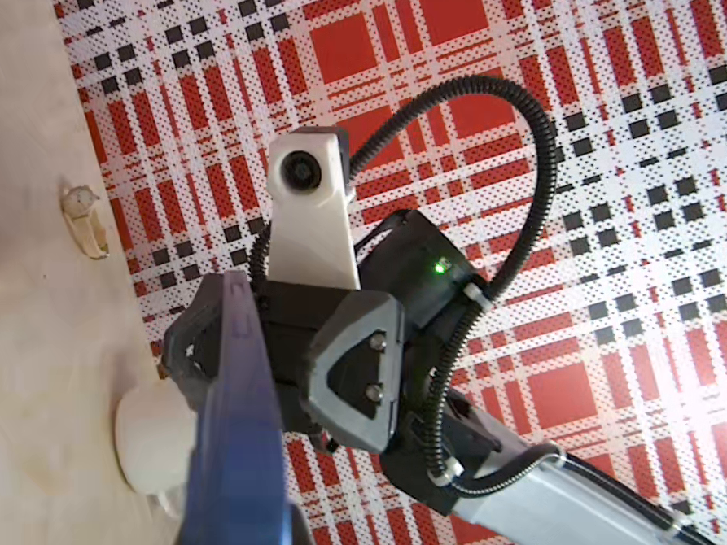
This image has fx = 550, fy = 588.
Query: Which one is deeper in the image, the point at x=446, y=64 or the point at x=47, y=438?
Result: I think the point at x=446, y=64.
Query: For this image, determine the depth of the point at x=204, y=516. Roughly is fine.
Result: The point at x=204, y=516 sits about 6 centimetres away.
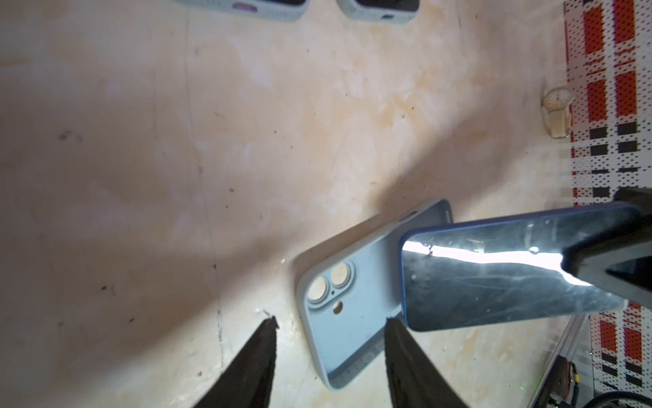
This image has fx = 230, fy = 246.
Query: Which one is deeper in the image, the point at x=449, y=174 or the point at x=281, y=202?
Result: I think the point at x=449, y=174.
Query: For this image, determine the depth of the point at x=116, y=147. Roughly is fine.
Result: The point at x=116, y=147 sits about 9 centimetres away.
